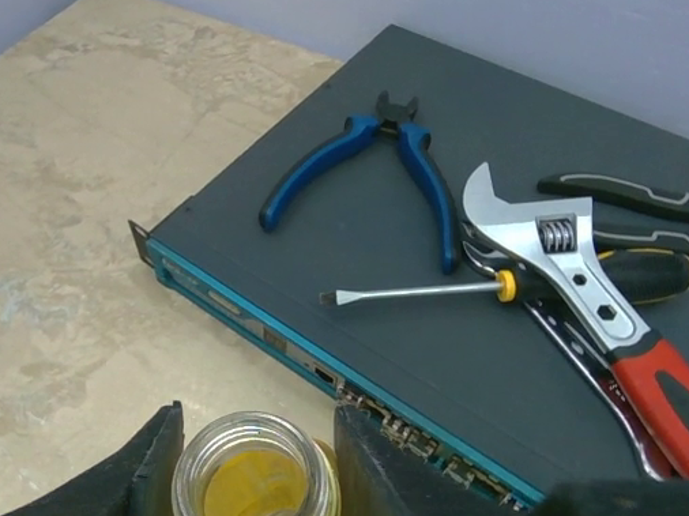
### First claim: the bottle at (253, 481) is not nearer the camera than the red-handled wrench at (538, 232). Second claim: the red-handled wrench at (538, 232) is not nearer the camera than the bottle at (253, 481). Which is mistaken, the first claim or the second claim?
The first claim

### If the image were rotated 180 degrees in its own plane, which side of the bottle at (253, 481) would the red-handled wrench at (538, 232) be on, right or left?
Left

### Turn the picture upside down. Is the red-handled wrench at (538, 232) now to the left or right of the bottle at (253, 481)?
Left

